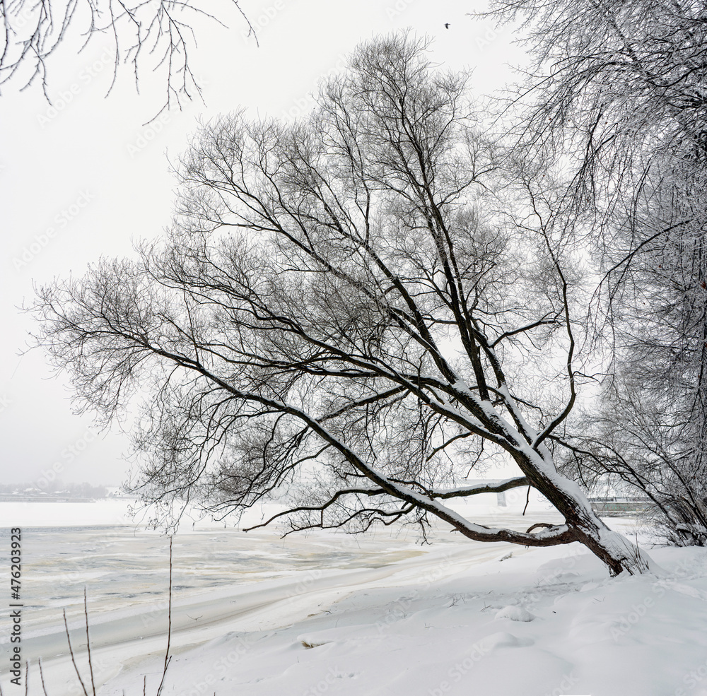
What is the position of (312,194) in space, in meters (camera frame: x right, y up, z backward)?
(-0.72, 2.73, -8.41)

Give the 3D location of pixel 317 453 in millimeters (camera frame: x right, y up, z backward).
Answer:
(-608, -1771, -7902)

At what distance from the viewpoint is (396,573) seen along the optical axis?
14.3 metres

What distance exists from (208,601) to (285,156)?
32.3 ft

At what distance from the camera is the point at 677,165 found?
356 centimetres

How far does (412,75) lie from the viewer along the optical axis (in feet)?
26.4

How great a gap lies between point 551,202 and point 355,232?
11.5 feet

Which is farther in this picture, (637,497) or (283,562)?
(283,562)

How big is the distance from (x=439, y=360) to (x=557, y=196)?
355cm

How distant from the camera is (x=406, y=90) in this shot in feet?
25.6

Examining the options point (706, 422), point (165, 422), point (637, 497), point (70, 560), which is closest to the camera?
point (706, 422)

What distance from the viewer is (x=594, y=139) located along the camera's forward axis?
13.1 feet

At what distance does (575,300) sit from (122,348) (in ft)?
25.3

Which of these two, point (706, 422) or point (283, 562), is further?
point (283, 562)

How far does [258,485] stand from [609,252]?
6106 millimetres

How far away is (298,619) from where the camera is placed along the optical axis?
8625 millimetres

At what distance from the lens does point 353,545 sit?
22.4m

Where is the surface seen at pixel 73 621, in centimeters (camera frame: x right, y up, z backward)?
(-558, -544, -941)

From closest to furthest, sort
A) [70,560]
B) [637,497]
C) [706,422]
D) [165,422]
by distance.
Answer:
[706,422]
[165,422]
[637,497]
[70,560]

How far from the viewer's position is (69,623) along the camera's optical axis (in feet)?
30.6

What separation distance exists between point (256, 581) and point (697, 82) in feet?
46.1

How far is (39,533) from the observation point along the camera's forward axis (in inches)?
987
